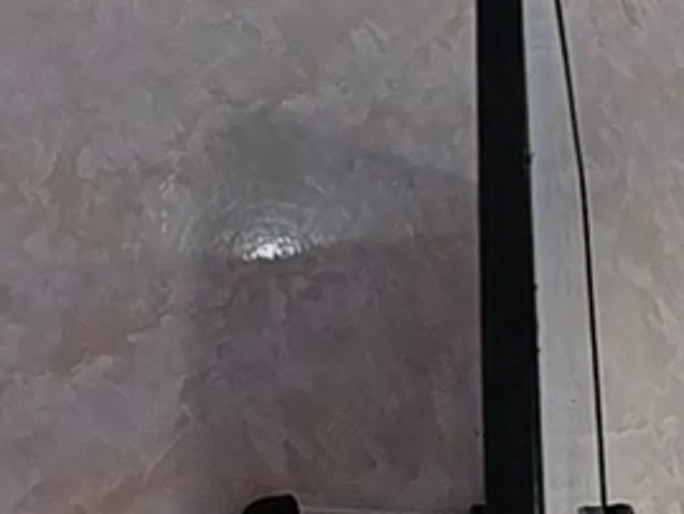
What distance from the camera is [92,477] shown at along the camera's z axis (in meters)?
0.295

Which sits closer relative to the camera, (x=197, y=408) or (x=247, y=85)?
(x=197, y=408)

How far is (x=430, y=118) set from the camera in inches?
16.74

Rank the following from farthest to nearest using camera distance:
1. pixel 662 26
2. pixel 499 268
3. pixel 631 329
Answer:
pixel 662 26 → pixel 631 329 → pixel 499 268

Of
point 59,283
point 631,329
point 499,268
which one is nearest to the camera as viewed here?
point 499,268

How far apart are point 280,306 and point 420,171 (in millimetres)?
103

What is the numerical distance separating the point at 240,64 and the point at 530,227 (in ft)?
1.001

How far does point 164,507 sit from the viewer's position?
30.3cm

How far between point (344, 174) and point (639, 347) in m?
0.178

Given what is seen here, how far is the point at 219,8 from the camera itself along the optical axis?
1.269 ft

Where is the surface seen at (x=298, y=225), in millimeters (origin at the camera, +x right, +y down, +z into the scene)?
(-18, -13, 370)

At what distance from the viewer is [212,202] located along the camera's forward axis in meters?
0.353

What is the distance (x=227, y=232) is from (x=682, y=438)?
0.251 m

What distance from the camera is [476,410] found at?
37.9 centimetres

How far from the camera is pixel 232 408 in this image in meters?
0.329

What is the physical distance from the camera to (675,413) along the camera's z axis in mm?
435

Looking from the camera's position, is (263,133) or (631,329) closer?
(263,133)

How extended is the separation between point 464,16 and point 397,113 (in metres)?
0.086

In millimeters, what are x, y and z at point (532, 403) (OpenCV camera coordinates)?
(19, 15, 88)

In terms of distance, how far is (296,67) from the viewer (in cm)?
39.7

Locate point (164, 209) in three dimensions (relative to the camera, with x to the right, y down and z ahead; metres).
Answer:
(-0.069, -0.017, 0.343)

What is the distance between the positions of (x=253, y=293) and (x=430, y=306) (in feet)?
0.270

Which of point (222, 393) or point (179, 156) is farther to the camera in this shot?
point (179, 156)
